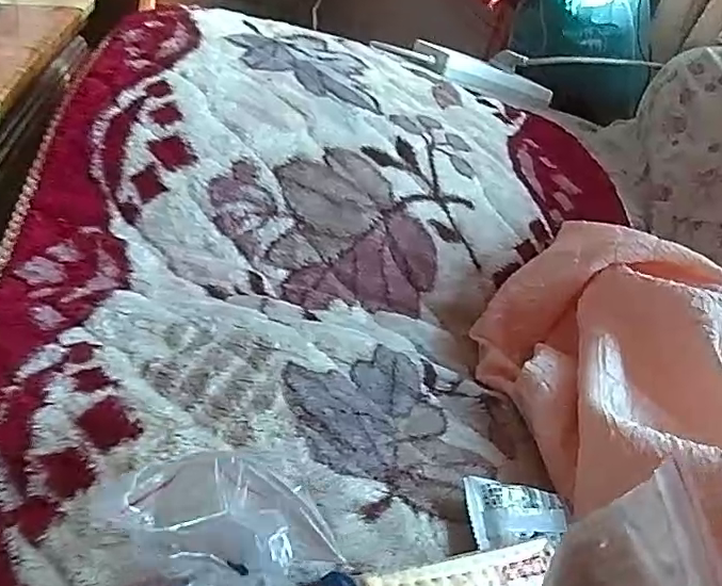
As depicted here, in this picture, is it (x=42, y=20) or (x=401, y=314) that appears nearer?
(x=401, y=314)

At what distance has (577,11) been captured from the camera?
865mm

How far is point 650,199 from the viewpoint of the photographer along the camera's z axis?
0.669 meters

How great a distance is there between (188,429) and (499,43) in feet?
3.372

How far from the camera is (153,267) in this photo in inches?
16.54

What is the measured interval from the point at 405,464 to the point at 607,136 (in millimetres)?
664

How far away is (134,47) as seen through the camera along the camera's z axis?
1.680 ft

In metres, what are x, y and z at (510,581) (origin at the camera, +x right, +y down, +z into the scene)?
(0.068, 0.118, 0.257)

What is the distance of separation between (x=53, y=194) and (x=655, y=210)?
1.868 ft

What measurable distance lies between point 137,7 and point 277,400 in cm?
121.0

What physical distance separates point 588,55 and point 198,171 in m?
0.717

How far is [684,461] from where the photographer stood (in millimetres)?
303

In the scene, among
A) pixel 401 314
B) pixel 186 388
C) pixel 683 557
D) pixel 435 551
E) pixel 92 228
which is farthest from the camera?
pixel 401 314

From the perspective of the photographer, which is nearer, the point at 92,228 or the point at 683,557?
the point at 683,557

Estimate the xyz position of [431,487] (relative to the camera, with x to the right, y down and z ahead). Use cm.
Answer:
(3.7, 9.7, 32.3)

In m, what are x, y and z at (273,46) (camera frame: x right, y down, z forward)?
(-0.067, -0.229, 0.570)

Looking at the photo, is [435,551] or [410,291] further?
[410,291]

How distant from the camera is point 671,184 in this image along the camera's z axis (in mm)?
659

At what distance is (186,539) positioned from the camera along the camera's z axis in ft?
0.389

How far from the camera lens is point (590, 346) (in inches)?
15.79

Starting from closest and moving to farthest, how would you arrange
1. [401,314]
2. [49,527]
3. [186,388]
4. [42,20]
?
[49,527] → [186,388] → [401,314] → [42,20]

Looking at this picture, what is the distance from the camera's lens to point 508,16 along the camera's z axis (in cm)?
102.6
